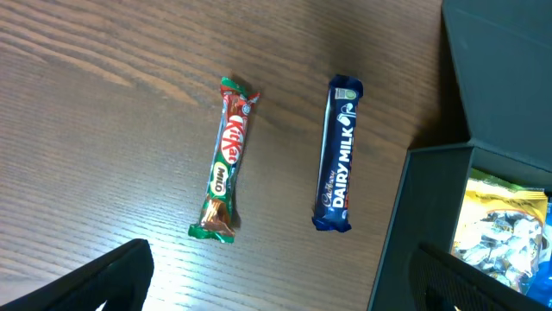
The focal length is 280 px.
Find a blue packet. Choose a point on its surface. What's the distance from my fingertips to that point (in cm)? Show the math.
Where the fingertips would meet: pixel (275, 255), depth: about 9.5 cm
Blue packet: pixel (330, 219), depth: about 25.5 cm
Forward = object depth - fingertip depth = 25.5 - 9.5 = 16.0 cm
Right of the fingertips: about 4.9 cm
Down from the fingertips: about 2.4 cm
Distance = sqrt(forward^2 + right^2 + down^2) = sqrt(16.0^2 + 4.9^2 + 2.4^2) = 16.9 cm
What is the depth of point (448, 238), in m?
0.209
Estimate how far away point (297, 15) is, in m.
0.279
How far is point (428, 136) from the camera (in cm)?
29.4
